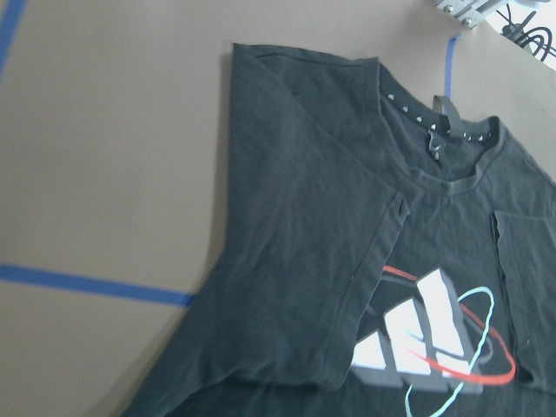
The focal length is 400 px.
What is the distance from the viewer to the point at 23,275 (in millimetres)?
238

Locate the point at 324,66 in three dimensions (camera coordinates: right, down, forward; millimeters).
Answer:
(42, -133, 372)

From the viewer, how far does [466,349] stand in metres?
0.392

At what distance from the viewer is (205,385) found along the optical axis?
0.873 ft

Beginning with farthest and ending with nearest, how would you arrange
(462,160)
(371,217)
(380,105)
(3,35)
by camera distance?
(462,160)
(380,105)
(371,217)
(3,35)

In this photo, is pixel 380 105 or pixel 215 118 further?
pixel 380 105

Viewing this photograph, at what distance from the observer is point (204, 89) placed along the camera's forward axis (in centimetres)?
31.6

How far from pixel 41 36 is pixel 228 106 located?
134 millimetres

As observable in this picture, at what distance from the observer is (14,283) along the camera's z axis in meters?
0.235

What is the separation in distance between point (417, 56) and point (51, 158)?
37.6 cm

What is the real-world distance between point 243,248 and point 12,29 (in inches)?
8.25

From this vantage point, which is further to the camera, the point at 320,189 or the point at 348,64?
the point at 348,64

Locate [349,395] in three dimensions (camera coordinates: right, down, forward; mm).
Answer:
(57, 148, 324)

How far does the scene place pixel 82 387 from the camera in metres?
0.242

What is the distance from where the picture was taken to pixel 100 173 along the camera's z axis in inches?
10.56

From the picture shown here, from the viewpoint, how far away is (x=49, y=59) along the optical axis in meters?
0.266

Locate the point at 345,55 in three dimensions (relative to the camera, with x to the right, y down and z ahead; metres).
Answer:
(0.065, -0.152, 0.395)

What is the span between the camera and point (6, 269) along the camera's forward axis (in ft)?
0.770

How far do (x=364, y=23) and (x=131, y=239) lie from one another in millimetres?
315

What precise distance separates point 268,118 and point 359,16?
174mm

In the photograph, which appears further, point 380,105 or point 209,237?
point 380,105

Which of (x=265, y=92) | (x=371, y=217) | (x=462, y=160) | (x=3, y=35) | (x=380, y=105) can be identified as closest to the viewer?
(x=3, y=35)

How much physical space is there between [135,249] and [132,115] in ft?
0.312
